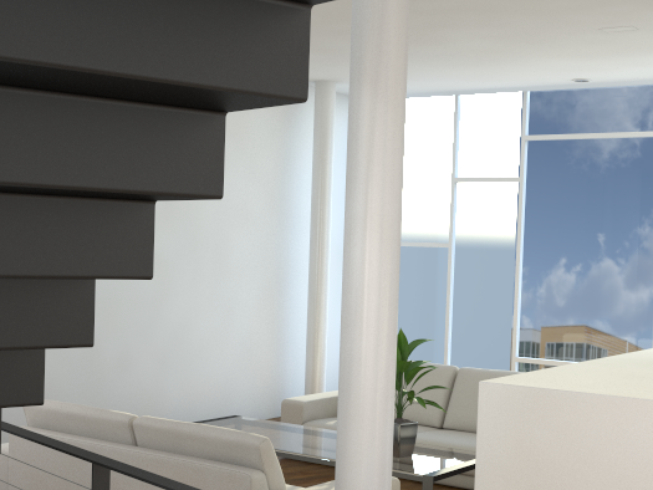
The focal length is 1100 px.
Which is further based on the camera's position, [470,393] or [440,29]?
[470,393]

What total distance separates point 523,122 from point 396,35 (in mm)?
5423

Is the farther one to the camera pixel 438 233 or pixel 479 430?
pixel 438 233

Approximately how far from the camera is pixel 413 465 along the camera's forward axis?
4868mm

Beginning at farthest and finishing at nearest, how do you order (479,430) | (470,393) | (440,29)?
1. (470,393)
2. (440,29)
3. (479,430)

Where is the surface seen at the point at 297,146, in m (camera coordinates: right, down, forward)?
(-0.21, -0.71, 8.02)

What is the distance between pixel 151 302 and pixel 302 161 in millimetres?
1879

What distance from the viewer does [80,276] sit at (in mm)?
2198

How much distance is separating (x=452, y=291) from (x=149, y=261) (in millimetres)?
6248

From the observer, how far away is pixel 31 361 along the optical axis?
2.66 meters

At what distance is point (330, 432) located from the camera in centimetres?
566

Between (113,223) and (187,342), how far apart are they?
4.86 metres

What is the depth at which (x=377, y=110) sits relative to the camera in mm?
2813

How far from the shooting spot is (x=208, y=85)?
5.91 feet

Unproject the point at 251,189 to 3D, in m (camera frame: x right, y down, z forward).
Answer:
(-0.51, -0.38, 7.58)

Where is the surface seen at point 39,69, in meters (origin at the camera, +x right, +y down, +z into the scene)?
(-0.43, -0.26, 1.64)

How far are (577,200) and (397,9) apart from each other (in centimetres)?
531

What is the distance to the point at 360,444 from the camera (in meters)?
2.81

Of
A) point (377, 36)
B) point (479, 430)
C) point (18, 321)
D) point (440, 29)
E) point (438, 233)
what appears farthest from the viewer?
point (438, 233)

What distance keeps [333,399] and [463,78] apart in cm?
244

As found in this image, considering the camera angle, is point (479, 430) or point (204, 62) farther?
point (479, 430)

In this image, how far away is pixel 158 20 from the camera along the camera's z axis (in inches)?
68.3

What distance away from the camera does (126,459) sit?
4.13m
